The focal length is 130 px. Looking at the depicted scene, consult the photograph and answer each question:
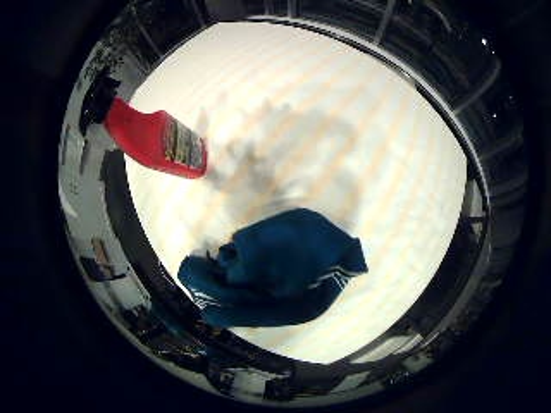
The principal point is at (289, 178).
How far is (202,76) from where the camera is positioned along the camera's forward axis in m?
0.319

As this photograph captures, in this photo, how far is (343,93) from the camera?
283 millimetres

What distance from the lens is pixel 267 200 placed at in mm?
228

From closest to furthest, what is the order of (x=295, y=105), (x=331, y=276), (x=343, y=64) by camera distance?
(x=331, y=276), (x=295, y=105), (x=343, y=64)

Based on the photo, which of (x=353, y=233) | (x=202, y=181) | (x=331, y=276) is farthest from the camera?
(x=202, y=181)

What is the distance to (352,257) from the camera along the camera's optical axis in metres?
0.126

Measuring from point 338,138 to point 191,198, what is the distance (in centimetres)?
33.4

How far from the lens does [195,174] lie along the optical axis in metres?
0.217

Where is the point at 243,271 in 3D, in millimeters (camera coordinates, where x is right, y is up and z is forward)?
(-64, -131, 137)

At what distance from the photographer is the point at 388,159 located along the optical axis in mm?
243

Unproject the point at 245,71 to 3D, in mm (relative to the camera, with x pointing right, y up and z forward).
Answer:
(-139, 296, 310)

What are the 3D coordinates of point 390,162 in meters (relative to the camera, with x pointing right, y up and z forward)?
(0.214, 0.020, 0.242)

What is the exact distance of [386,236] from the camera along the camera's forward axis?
20.8 cm

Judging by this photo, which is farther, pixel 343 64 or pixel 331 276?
pixel 343 64

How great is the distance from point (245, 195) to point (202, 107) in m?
0.272

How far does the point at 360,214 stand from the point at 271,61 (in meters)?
0.473

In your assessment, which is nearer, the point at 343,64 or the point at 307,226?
the point at 307,226

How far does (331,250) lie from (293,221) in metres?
0.055

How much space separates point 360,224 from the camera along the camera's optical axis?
0.217 meters

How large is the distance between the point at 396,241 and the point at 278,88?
0.445 meters

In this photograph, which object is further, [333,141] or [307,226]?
[333,141]

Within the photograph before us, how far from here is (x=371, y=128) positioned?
0.260 m

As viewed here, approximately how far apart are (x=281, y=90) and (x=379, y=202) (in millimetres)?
334
